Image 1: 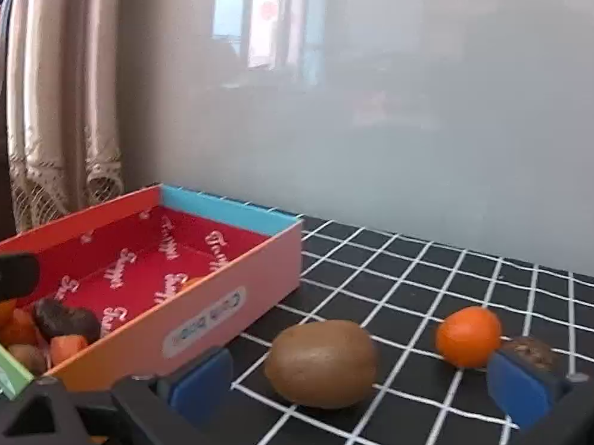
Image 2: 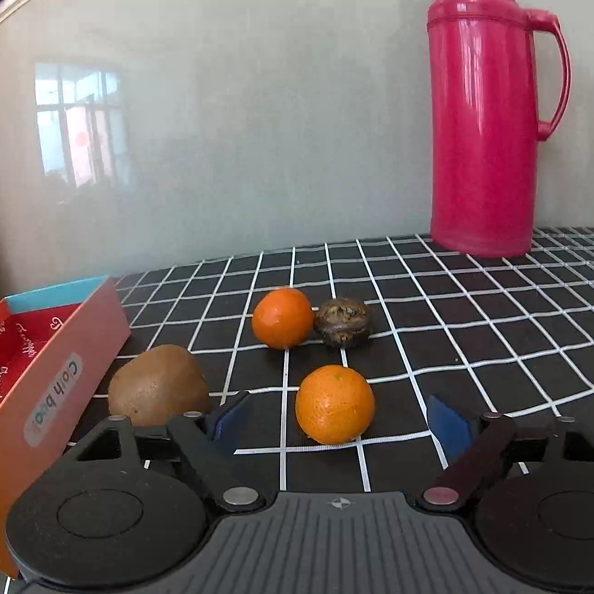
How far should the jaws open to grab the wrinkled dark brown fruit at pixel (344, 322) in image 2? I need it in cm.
3.9 centimeters
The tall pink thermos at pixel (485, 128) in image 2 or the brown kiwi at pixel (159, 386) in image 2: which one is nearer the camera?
The closer one is the brown kiwi.
